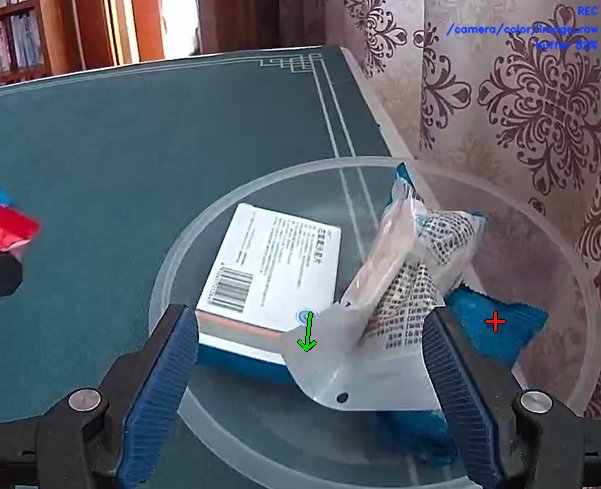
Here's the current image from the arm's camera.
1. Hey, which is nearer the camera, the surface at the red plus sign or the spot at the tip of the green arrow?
The spot at the tip of the green arrow.
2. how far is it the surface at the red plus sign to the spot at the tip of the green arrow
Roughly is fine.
9 centimetres.
